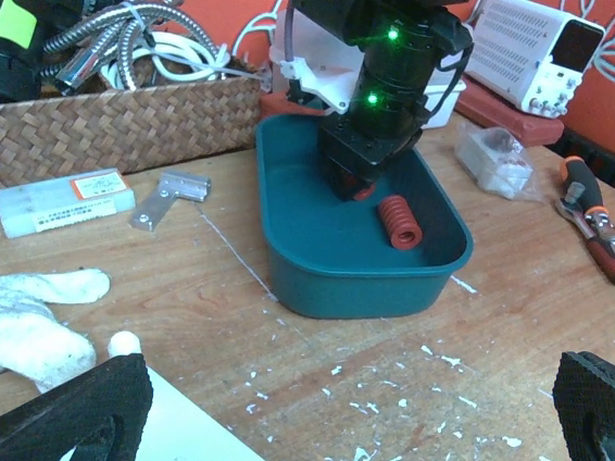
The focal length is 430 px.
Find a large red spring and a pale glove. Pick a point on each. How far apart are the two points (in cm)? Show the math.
Large red spring: at (404, 233), depth ≈ 41.1 cm
Pale glove: at (35, 347), depth ≈ 23.2 cm
Offset in the image plane ≈ 23.5 cm
Depth offset = 41.1 - 23.2 = 17.9 cm
Distance = sqrt(offset in the image plane^2 + depth offset^2) = sqrt(23.5^2 + 17.9^2) = 29.5 cm
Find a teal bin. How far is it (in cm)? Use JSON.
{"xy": [335, 249], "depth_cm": 38.9}
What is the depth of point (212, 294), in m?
0.33
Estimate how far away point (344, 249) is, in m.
0.39
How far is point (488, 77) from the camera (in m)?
0.72
